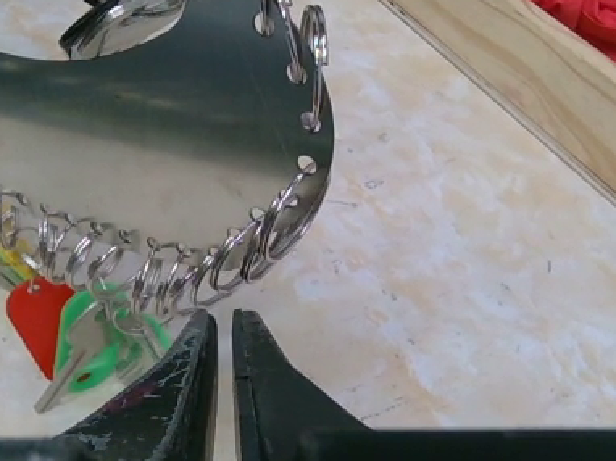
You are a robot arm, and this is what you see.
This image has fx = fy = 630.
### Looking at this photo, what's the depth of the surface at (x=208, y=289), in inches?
6.0 inches

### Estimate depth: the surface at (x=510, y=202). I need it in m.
0.333 meters

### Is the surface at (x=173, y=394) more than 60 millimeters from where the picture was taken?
Yes

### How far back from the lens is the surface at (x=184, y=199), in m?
0.146 meters

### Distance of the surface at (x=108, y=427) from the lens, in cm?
7.8 centimeters

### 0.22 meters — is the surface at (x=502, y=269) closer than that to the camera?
No

